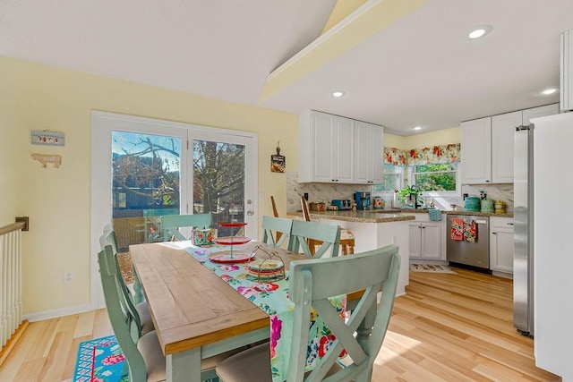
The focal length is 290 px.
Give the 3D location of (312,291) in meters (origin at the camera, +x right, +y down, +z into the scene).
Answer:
(0.06, 0.24, 0.69)

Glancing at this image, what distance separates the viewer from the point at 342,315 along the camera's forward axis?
1.09 metres

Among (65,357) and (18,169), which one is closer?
(65,357)

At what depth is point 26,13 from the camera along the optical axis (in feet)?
6.70

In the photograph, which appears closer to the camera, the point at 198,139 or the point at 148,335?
the point at 148,335

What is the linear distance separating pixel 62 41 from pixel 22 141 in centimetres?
93

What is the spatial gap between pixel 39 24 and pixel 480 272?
5.55 metres

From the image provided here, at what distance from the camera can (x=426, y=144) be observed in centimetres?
523

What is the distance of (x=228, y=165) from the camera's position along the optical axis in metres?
3.55

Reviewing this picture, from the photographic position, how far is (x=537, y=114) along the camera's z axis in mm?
3561

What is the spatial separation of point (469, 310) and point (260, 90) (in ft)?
10.5

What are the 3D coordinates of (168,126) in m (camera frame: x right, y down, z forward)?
(-1.30, -0.71, 3.14)

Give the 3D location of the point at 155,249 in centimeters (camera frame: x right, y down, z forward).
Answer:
(-84, 37, 183)

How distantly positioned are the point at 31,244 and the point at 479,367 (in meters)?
3.61

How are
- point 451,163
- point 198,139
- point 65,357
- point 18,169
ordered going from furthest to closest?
point 451,163 → point 198,139 → point 18,169 → point 65,357

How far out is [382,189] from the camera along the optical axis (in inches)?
211

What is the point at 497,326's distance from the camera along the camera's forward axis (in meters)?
2.40

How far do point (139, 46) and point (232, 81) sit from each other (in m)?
0.93

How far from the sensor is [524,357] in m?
1.94

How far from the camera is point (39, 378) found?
173 centimetres

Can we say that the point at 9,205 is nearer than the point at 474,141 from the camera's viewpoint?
Yes

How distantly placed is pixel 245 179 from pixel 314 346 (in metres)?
2.87

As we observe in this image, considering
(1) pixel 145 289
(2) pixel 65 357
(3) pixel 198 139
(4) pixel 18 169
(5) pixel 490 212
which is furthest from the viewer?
(5) pixel 490 212
